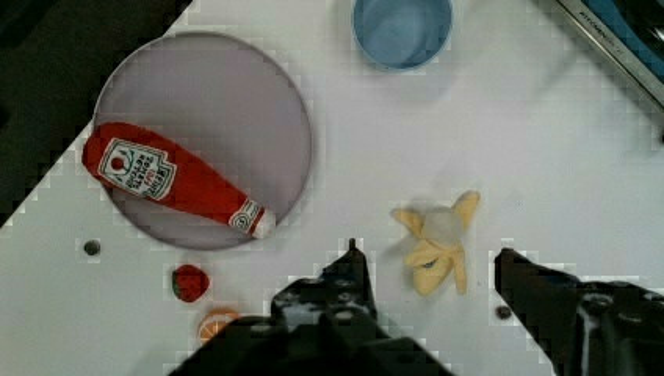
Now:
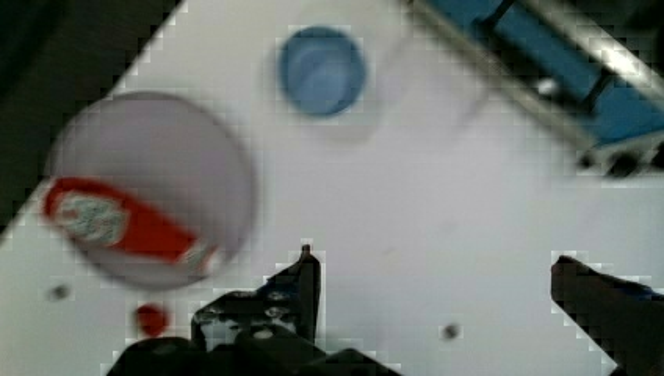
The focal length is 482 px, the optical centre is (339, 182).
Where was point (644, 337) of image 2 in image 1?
on the gripper
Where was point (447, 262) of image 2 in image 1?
hidden
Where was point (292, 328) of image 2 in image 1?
on the gripper
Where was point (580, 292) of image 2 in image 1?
on the gripper
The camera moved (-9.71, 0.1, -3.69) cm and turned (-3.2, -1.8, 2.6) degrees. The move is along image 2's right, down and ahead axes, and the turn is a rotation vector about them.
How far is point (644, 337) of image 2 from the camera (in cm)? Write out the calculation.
Same point in image 1: it moves with the camera, so can't triangulate
Depth by eye ≈ 12.0 cm
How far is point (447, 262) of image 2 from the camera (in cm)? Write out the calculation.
Same point in image 1: hidden, so can't triangulate
Depth by eye ≈ 59.8 cm
